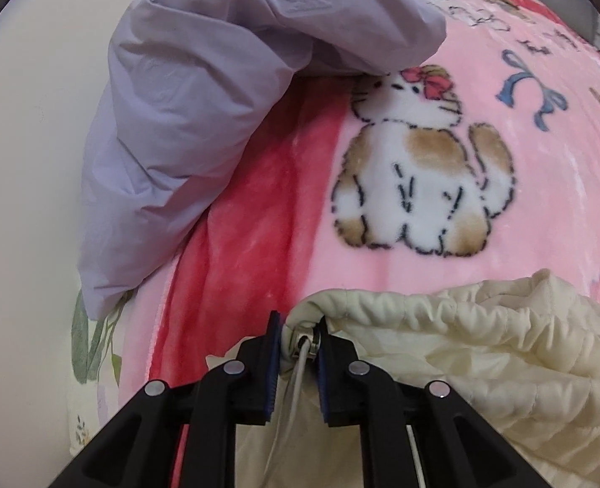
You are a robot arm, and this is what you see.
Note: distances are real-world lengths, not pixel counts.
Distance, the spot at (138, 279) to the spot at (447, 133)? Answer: Roughly 12.4 in
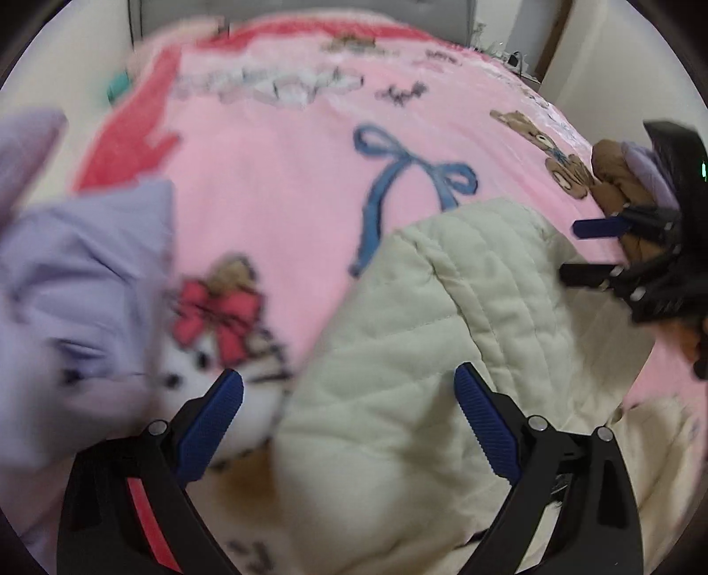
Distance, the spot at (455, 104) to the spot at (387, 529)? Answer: Roughly 20.0 in
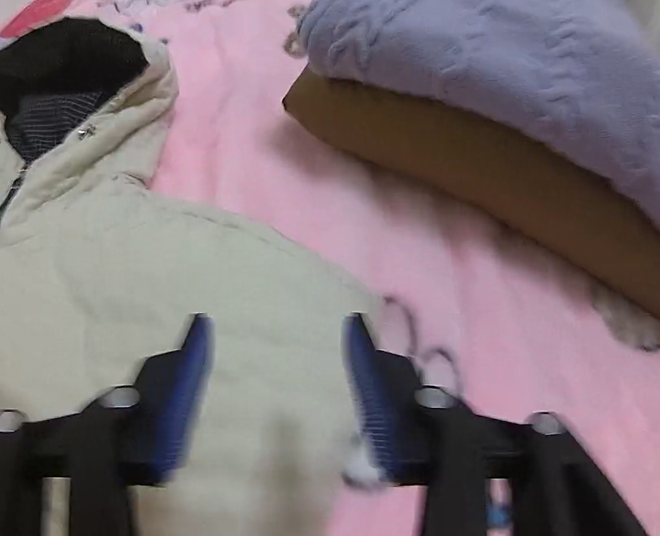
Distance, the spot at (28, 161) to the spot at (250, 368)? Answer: Roughly 11.8 in
